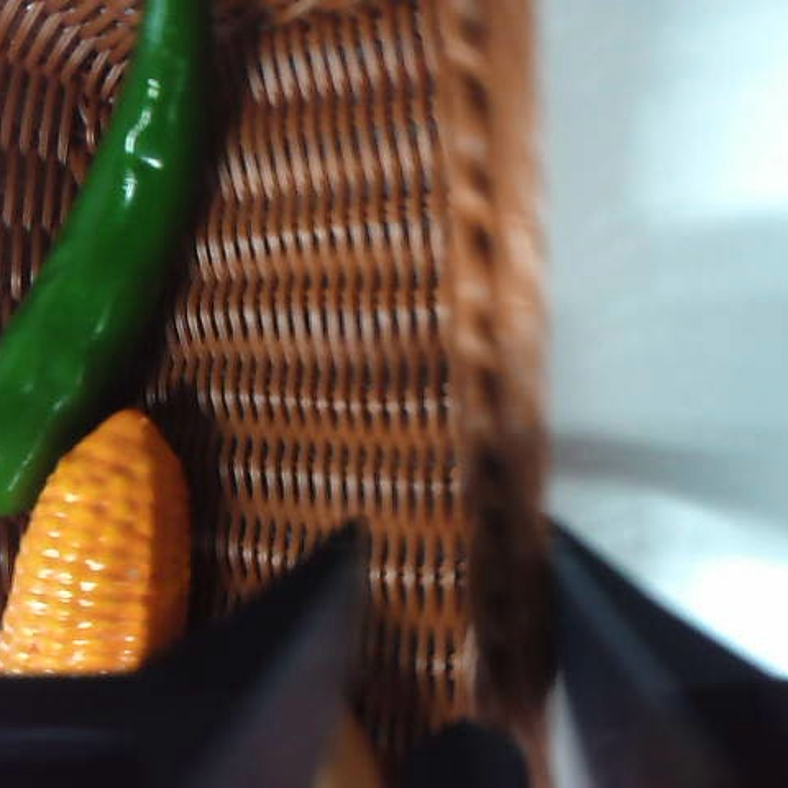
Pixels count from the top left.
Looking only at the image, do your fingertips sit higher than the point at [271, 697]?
yes
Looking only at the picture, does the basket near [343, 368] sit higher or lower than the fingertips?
higher
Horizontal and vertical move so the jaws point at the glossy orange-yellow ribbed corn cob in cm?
8.8 cm to the left and 4.1 cm down
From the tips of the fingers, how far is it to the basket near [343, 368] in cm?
8.2 cm
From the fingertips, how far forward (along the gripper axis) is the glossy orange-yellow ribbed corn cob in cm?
4.8 cm
